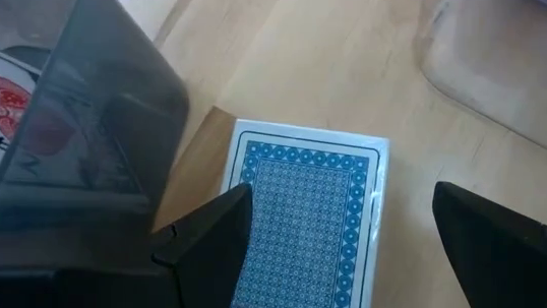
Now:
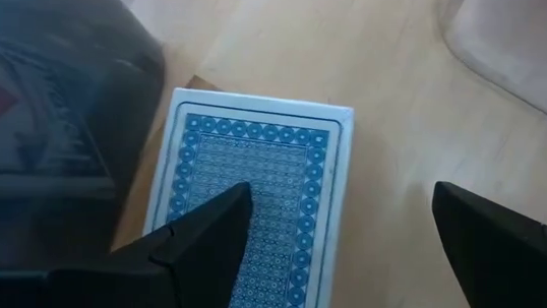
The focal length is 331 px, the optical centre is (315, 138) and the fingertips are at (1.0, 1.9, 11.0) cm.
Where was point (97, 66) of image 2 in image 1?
[135, 102]
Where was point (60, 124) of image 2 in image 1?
[105, 150]
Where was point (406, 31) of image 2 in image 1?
[389, 63]
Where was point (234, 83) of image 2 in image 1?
[248, 112]
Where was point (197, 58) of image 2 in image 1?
[215, 91]
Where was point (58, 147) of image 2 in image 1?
[106, 169]
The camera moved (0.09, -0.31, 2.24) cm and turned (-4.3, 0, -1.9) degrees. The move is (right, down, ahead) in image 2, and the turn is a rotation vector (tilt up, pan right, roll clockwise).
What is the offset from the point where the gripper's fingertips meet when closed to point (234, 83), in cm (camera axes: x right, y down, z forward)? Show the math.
Match in image 1: (248, 112)
Lens distortion: small
With the camera's turn undone = (248, 112) rotated by (4.3, 0, 1.9) degrees = (249, 85)
Parallax in x = 249 − 234 = 15 px
Pixels from centre = 249 − 315 = -66 px
Depth = (focal length × move right − pixels from centre × move ahead) ÷ parallax = (331 × 0.09 − (-66) × 2.24) ÷ 15 = (29.79 − (-147.84)) ÷ 15 = 177.63 ÷ 15 = 11.8 cm
Right of the camera = (x − centre x) × depth ÷ focal length = (234 − 315) × 11.8 ÷ 331 = -2.9 cm
Down from the camera = (y − centre y) × depth ÷ focal length = (83 − 138) × 11.8 ÷ 331 = -2.0 cm
From the fingertips = (right, down, depth) − fingertips = (-2.9, -2.0, 11.8) − (1.0, 1.9, 11.0) = (-3.9, -3.9, 0.8) cm
Is that point where the fingertips would close? no
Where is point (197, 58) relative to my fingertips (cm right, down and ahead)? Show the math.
Match in image 1: (215, 91)
Lens distortion: small
With the camera's turn undone = (215, 91) rotated by (4.3, 0, 1.9) degrees = (216, 62)
Parallax in x = 216 − 197 = 19 px
Pixels from centre = 216 − 315 = -99 px
Depth = (focal length × move right − pixels from centre × move ahead) ÷ parallax = (331 × 0.09 − (-99) × 2.24) ÷ 19 = (29.79 − (-221.76)) ÷ 19 = 251.55 ÷ 19 = 13.2 cm
Right of the camera = (x − centre x) × depth ÷ focal length = (197 − 315) × 13.2 ÷ 331 = -4.7 cm
Down from the camera = (y − centre y) × depth ÷ focal length = (58 − 138) × 13.2 ÷ 331 = -3.2 cm
From the fingertips = (right, down, depth) − fingertips = (-4.7, -3.2, 13.2) − (1.0, 1.9, 11.0) = (-5.7, -5.1, 2.2) cm
Is that point where the fingertips would close? no
